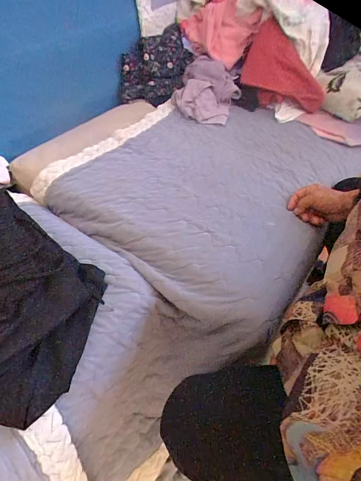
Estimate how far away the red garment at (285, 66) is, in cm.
86.9
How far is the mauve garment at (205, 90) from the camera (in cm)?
87.3
